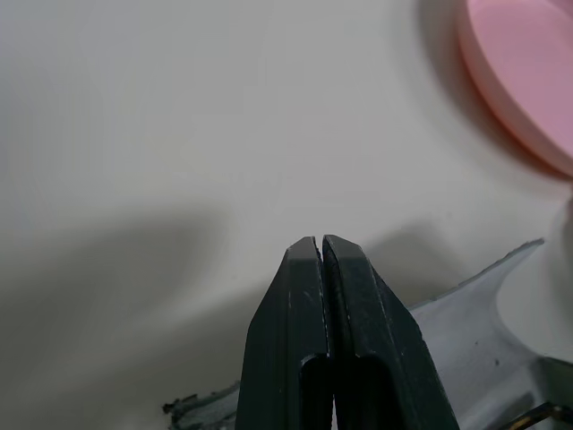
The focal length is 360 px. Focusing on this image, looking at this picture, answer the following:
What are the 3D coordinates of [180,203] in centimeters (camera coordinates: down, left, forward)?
(-0.5, 4.1, 13.7)

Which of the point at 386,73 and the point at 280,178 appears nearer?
the point at 280,178

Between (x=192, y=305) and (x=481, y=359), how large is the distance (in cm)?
12.4

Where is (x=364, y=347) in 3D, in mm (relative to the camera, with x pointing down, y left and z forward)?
(22, -13, 59)

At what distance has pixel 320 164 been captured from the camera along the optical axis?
0.548 ft

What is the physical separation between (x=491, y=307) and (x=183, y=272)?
0.14 m

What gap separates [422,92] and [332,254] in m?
0.17

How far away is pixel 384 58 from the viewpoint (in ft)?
0.70

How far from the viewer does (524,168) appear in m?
0.22

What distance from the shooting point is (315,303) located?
0.221 ft

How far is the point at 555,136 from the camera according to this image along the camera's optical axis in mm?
235

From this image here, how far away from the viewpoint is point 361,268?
0.249 feet

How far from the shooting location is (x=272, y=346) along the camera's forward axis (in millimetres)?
61

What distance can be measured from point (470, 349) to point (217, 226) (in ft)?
0.39

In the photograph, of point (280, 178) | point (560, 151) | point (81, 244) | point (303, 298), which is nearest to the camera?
point (303, 298)

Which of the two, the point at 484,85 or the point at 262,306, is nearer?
the point at 262,306

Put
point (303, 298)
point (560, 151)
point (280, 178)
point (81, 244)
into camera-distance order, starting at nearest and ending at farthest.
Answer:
point (303, 298) < point (81, 244) < point (280, 178) < point (560, 151)

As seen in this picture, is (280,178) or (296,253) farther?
(280,178)

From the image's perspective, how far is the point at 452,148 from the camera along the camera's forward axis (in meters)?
0.20

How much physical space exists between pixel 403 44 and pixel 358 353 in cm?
22.1

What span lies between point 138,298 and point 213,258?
0.03m

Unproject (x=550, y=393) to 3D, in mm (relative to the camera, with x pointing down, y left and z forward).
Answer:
(79, -119, 158)

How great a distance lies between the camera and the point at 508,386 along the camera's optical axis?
0.15 meters
